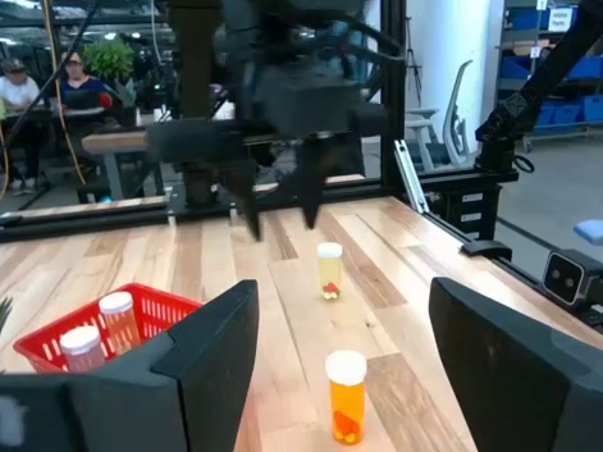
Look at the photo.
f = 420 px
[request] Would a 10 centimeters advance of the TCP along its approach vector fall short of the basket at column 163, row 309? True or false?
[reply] true
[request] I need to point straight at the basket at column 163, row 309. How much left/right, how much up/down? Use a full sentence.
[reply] The sideways and vertical offset from the gripper's axis to the basket at column 163, row 309 is 14.8 centimeters left and 14.8 centimeters down.
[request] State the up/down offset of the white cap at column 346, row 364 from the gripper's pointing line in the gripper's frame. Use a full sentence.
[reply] The vertical component of the white cap at column 346, row 364's offset from the gripper axis, in the wrist image, is 12.3 centimeters down.
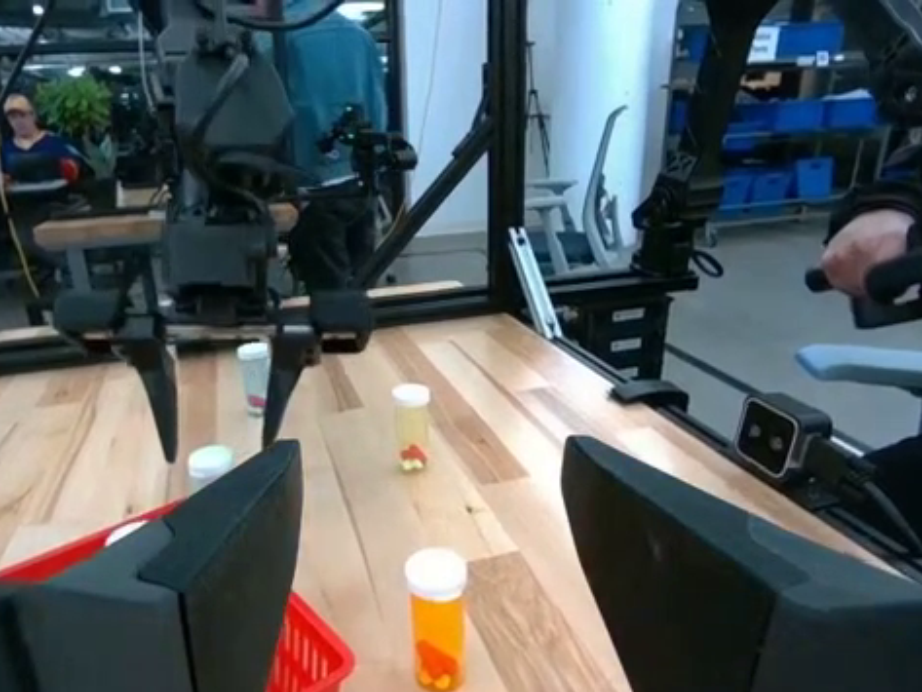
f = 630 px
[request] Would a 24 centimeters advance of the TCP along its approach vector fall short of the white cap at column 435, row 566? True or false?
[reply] false
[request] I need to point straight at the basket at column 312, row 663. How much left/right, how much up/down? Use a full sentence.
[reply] The sideways and vertical offset from the gripper's axis to the basket at column 312, row 663 is 3.8 centimeters left and 14.5 centimeters down.
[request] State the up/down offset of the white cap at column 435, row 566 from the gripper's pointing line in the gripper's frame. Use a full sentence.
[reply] The vertical component of the white cap at column 435, row 566's offset from the gripper axis, in the wrist image, is 12.4 centimeters down.
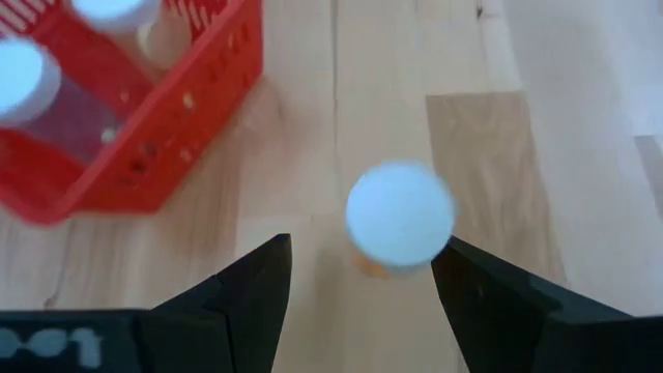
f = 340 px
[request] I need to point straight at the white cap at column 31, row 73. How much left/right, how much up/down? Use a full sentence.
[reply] The sideways and vertical offset from the gripper's axis to the white cap at column 31, row 73 is 9.6 centimeters left and 5.4 centimeters up.
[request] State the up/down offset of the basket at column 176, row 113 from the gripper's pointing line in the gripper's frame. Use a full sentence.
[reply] The vertical component of the basket at column 176, row 113's offset from the gripper axis, in the wrist image, is 4.2 centimeters up.
